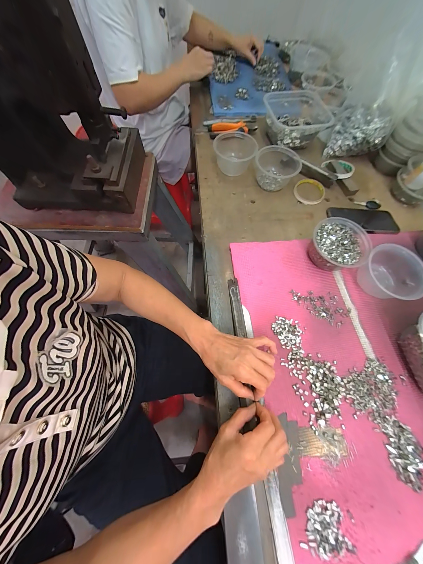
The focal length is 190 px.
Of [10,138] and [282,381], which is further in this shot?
[10,138]

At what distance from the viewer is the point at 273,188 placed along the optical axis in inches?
20.02

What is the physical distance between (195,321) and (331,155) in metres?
0.646

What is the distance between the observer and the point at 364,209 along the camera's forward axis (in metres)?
0.496

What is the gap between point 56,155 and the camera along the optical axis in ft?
1.388

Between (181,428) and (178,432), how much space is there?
0.068 feet

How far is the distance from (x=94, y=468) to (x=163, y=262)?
21.19 inches

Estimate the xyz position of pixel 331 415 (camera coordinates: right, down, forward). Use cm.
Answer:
(19.9, 22.2, 30.9)

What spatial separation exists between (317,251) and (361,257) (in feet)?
0.278

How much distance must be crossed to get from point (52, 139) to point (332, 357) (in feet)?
2.343

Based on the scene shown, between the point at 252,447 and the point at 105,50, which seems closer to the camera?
the point at 252,447

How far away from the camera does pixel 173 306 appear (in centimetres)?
33.3

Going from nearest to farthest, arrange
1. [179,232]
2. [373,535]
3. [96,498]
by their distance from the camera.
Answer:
[373,535] < [96,498] < [179,232]

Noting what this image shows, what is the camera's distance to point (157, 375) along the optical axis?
1.568ft

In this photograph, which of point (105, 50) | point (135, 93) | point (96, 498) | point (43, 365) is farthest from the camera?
point (135, 93)

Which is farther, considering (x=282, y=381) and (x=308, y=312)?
(x=308, y=312)

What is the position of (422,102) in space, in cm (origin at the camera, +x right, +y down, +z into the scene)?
(49.0, -41.6, 43.2)

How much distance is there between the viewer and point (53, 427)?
0.217 m

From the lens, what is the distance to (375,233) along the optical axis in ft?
1.519

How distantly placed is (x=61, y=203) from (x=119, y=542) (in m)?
0.648

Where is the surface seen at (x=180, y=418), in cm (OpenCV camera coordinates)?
(-14.7, 65.2, 88.7)

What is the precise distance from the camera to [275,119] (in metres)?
0.550

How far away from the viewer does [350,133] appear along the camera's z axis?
21.05 inches
